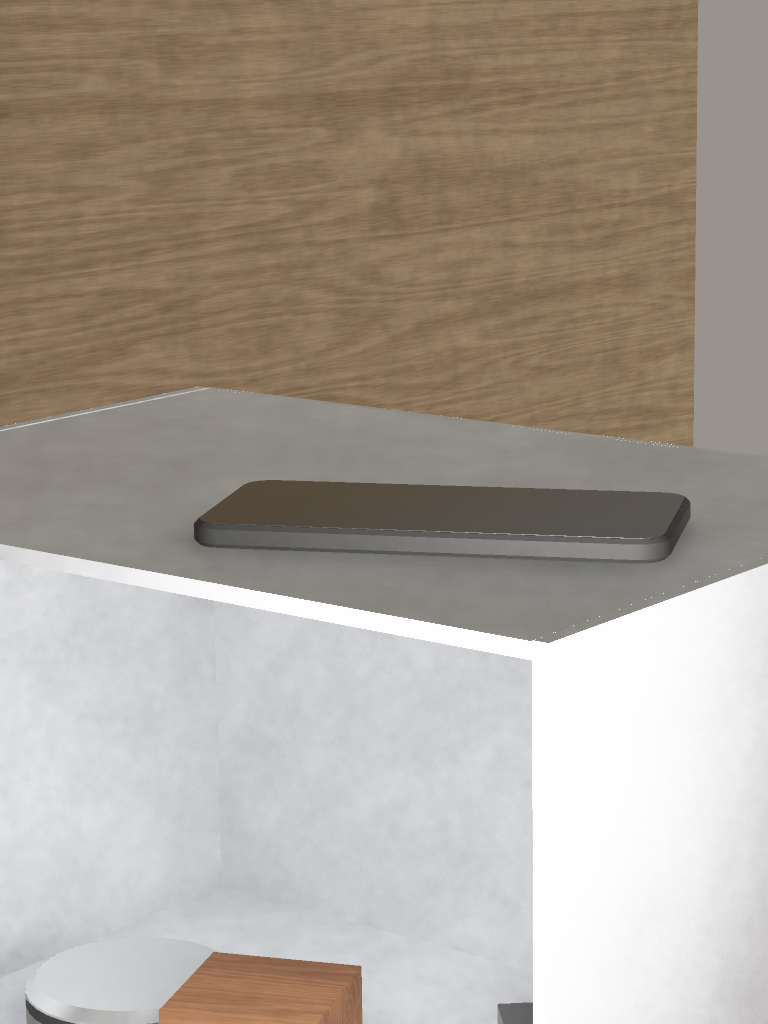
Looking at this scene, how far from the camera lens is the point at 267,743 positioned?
1.223 m

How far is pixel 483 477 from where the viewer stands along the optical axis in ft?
3.293

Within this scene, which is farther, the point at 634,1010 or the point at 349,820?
the point at 349,820

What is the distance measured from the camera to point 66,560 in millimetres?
886

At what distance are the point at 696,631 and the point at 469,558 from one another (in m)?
0.084

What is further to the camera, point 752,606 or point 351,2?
point 351,2

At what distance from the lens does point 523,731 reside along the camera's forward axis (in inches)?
44.47

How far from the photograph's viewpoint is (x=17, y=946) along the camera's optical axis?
1156 millimetres

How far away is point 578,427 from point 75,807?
16.275 ft

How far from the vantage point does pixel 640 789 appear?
2.675 feet

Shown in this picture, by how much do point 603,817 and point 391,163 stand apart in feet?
15.738

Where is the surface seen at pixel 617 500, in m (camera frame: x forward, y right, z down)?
(0.920, 0.080, -0.004)

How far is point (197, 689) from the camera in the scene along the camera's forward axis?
122.7cm

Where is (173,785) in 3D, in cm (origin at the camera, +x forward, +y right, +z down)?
(122.2, -9.5, 12.4)

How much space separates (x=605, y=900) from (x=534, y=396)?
16.981 feet

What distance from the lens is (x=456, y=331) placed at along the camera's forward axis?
18.849 ft

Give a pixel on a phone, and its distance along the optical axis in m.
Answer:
(447, 521), 0.891 m

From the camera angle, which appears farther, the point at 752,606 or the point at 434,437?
the point at 434,437
